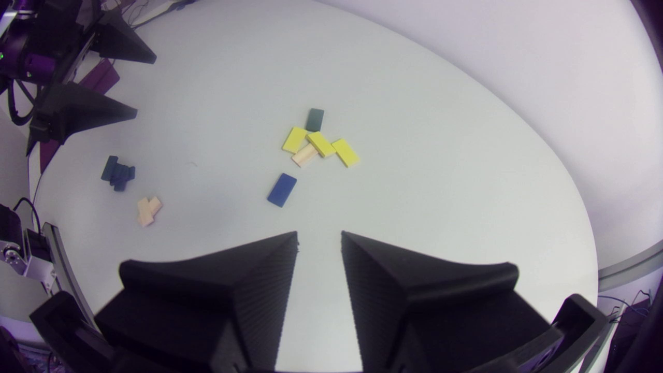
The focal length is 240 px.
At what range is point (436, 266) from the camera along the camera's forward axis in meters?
0.06

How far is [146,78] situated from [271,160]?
15.21 inches

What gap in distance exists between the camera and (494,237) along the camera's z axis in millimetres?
292

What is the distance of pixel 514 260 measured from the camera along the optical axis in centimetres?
27.5

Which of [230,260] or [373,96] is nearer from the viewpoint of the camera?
[230,260]

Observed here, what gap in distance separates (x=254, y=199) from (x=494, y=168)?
0.41 metres

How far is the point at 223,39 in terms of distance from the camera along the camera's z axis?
1.482ft

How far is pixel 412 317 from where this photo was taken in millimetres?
46

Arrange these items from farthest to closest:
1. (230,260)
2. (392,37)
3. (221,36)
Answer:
1. (392,37)
2. (221,36)
3. (230,260)

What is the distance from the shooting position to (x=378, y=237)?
0.28 metres

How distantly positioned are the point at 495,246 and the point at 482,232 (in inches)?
1.47

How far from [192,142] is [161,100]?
14.9 centimetres

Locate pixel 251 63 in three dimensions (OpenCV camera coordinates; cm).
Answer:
(-13.6, -21.6, 40.9)

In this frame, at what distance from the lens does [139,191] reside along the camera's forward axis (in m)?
0.28

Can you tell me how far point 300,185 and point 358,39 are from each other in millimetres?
377

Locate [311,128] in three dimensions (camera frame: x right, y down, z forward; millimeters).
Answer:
(-16, -67, 342)

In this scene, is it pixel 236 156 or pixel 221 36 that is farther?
pixel 221 36

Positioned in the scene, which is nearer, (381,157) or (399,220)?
(399,220)

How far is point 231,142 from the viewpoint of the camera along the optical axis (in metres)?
0.33

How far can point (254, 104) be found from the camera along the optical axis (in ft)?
1.19

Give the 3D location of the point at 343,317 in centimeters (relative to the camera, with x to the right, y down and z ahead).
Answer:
(2.5, 16.5, 23.8)

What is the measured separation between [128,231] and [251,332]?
32.4cm

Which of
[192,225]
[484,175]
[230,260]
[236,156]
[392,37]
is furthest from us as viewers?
[392,37]
